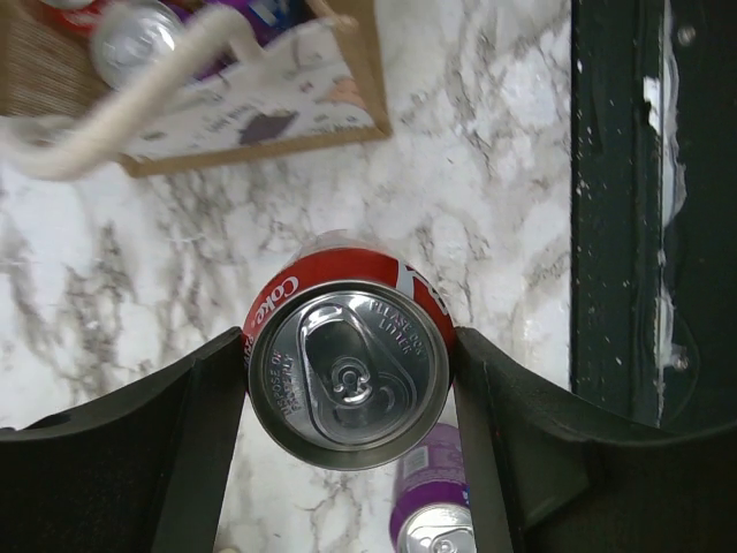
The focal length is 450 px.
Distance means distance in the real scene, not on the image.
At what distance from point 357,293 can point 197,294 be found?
29.7 cm

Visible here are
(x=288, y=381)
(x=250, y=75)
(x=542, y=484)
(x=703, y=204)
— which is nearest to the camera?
(x=542, y=484)

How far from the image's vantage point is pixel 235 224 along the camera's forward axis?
0.371m

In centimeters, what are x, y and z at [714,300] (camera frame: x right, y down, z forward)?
(25.7, 1.3, 33.6)

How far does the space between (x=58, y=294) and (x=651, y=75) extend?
1.682 feet

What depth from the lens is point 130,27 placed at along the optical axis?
24.9 centimetres

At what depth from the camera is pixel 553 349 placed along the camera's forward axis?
35.3cm

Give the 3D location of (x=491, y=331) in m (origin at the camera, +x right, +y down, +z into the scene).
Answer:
(0.094, 0.038, 0.357)

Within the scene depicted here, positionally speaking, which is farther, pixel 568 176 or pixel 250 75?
pixel 568 176

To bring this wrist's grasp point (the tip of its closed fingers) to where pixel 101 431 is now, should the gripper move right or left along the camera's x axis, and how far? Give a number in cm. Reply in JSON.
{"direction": "left", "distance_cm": 3.6}

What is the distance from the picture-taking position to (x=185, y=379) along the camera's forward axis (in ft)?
0.330

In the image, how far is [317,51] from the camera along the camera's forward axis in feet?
0.713

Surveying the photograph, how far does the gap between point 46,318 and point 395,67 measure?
0.367 meters

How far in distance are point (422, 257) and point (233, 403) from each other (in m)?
0.250

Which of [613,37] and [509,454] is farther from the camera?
[613,37]

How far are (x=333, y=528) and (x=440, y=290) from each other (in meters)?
0.222

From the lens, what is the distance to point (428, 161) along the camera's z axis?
1.156 ft

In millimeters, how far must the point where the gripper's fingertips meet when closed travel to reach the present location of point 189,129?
187

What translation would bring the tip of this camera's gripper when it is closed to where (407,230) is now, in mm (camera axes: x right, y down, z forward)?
(34, -59, 209)

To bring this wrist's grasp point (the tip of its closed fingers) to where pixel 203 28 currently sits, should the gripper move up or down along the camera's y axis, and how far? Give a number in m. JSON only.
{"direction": "up", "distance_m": 0.098}

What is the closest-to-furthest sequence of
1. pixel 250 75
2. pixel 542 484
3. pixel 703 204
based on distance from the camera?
pixel 542 484, pixel 250 75, pixel 703 204

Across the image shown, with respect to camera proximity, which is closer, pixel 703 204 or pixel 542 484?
pixel 542 484

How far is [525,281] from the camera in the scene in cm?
35.2

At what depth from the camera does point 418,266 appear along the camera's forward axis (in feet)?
1.178

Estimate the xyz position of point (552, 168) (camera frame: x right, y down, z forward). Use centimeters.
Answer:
(13.7, -8.7, 34.4)

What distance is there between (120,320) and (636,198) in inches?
16.99

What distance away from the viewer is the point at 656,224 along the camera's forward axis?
33.9cm
